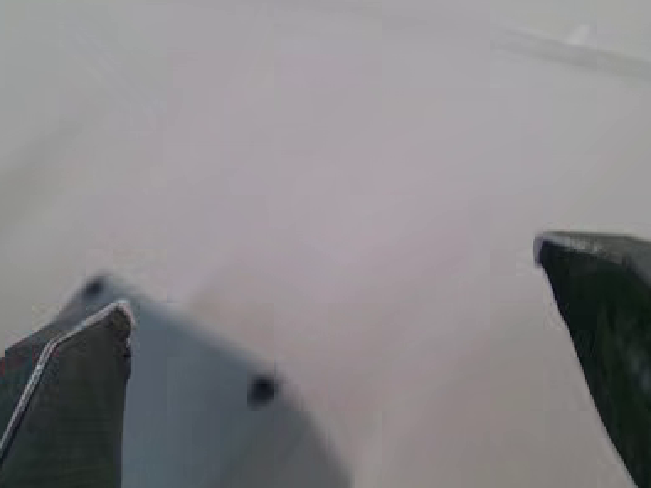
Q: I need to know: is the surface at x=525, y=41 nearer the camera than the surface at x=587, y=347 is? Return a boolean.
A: false
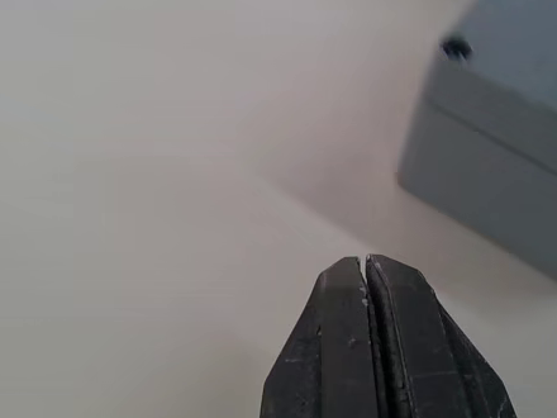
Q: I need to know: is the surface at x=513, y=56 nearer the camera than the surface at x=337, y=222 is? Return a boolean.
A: true
